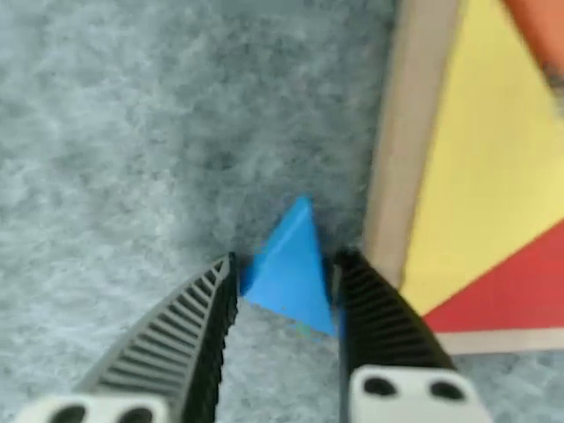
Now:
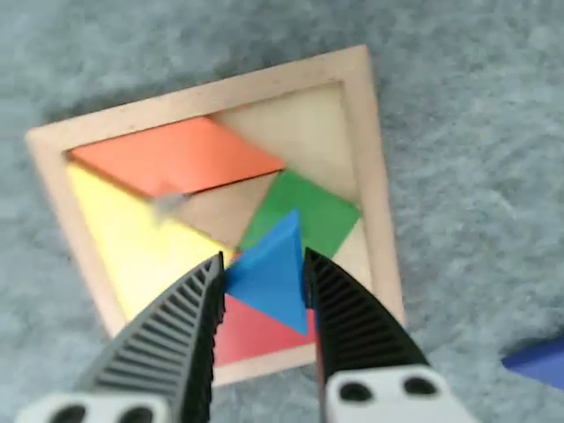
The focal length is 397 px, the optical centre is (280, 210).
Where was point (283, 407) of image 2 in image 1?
[495, 395]
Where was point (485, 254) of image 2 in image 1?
out of view
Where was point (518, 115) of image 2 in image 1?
out of view
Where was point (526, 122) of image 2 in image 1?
out of view
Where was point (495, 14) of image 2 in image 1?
out of view
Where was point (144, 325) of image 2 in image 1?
on the gripper
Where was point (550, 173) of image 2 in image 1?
out of view
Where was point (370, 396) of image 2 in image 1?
on the gripper
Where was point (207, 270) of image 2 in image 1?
on the gripper
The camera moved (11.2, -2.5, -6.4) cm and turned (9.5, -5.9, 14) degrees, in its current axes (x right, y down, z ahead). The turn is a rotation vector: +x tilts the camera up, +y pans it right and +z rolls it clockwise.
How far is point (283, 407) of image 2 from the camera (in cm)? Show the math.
In image 1: (495, 395)
Lens distortion: small
With the camera's turn undone = (495, 395) rotated by (-9.5, 5.9, -14) degrees = (629, 424)
Parallax in x = 629 − 283 = 346 px
Pixels from centre = 629 − 280 = 349 px
Depth = (focal length × move right − pixels from centre × move ahead) / parallax = (397 × 11.2 − 349 × (-6.4)) / 346 = (4446.4 − (-2233.6)) / 346 = 6680 / 346 = 19.3 cm
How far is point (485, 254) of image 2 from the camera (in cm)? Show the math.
In image 1: out of view, so can't triangulate
Depth ≈ 17.3 cm
